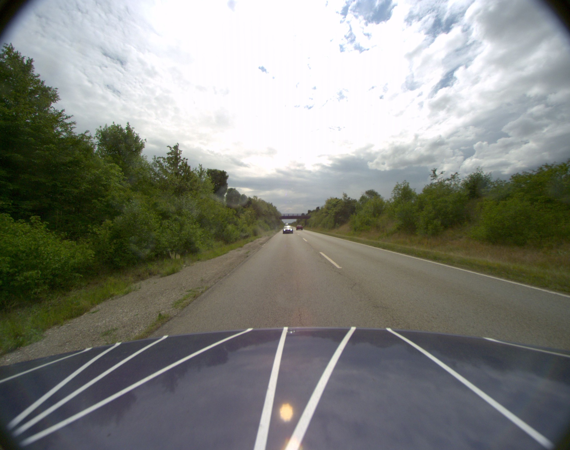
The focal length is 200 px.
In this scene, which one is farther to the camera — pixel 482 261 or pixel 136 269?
pixel 482 261

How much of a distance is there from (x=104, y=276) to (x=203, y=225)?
9.06 metres

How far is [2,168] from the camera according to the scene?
23.3 feet

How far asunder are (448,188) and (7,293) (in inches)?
921

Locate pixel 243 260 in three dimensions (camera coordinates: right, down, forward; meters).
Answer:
(-2.16, 1.66, 10.05)

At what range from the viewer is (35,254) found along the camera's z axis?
433 centimetres

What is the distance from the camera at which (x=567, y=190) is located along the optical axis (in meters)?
8.85

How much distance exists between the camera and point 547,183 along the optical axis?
930 centimetres

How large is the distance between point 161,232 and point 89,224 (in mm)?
2582

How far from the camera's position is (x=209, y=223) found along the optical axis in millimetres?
15740

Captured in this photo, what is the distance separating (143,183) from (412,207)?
2036 centimetres

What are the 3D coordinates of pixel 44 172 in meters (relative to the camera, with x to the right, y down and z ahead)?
(-8.60, -1.95, 7.13)

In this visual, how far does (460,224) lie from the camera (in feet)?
43.6

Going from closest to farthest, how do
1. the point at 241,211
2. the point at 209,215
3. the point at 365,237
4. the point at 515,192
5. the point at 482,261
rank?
the point at 482,261 < the point at 515,192 < the point at 209,215 < the point at 365,237 < the point at 241,211

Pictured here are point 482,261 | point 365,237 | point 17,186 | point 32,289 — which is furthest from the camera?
point 365,237

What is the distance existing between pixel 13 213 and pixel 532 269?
683 inches

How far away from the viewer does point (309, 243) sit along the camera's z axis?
665 inches

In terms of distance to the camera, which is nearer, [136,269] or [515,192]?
[136,269]

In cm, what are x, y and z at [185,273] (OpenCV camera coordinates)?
(-408, 188, 812)

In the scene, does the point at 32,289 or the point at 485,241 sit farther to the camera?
the point at 485,241

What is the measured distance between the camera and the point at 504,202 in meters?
11.1

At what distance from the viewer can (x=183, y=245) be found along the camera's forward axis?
10.6m

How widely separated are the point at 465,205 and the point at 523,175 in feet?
15.4
